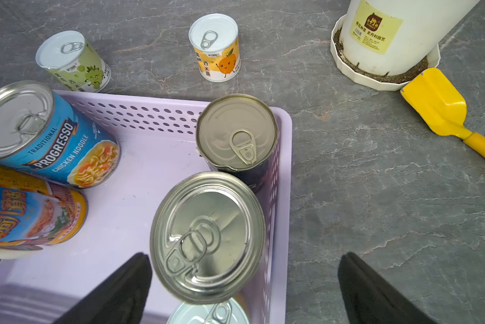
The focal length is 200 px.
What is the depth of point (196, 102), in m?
0.235
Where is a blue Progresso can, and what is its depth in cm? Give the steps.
Location: (27, 131)
Edge pixels: (33, 173), (57, 94)
Size in the image = sqrt((57 - 33)^2 + (173 - 94)^2) = 83 px
Actual size: about 8.2 cm
Depth = focal length * actual size / size in the image = 200 * 8.2 / 83 = 19.8 cm
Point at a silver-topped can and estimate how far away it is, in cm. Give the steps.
Location: (208, 225)
Edge pixels: (150, 237), (264, 237)
Size in the image = 264 - 150 = 114 px
Actual size: about 8.6 cm
Depth = focal length * actual size / size in the image = 200 * 8.6 / 114 = 15.1 cm
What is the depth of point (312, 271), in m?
0.231
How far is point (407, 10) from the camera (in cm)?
23.3
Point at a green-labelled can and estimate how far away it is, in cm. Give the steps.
Location: (67, 56)
Edge pixels: (60, 81), (89, 44)
Size in the image = sqrt((89 - 60)^2 + (81 - 44)^2) = 47 px
Actual size: about 7.1 cm
Depth = focal length * actual size / size in the image = 200 * 7.1 / 47 = 30.2 cm
